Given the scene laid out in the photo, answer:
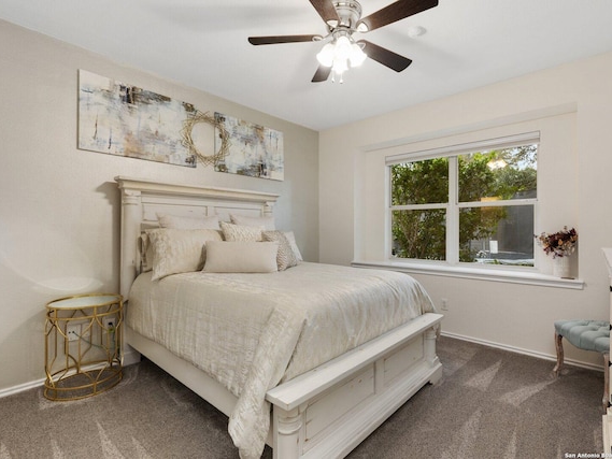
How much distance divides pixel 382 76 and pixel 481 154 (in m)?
1.43

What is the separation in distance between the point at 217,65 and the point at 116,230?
1619 millimetres

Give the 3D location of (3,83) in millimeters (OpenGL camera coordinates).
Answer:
(-2017, 977, -2156)

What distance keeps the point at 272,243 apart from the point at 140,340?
124 centimetres

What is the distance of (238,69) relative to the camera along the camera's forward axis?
2.74 metres

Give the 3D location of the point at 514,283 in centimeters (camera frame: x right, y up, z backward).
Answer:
(191, -49, -285)

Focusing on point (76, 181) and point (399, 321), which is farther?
point (76, 181)

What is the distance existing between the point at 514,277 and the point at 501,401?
1.25 metres

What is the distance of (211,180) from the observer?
3257mm

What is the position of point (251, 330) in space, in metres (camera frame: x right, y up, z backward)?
(-0.26, -0.49, -1.52)

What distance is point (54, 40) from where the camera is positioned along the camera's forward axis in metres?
2.35

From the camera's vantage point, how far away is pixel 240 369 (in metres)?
1.49

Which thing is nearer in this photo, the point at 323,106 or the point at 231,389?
the point at 231,389

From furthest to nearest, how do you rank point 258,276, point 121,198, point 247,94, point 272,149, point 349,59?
point 272,149
point 247,94
point 121,198
point 258,276
point 349,59

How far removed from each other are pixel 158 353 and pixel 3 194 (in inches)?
58.2

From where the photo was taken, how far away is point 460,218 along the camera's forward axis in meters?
3.53

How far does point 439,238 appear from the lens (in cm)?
370

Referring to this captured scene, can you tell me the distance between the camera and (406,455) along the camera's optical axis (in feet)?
5.07

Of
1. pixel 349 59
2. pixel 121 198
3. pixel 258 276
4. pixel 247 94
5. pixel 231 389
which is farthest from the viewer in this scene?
pixel 247 94

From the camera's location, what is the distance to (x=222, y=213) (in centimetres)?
322

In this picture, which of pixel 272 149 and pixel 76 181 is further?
pixel 272 149

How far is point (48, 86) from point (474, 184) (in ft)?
12.8

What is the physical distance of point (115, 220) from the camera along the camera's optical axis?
2.63 metres
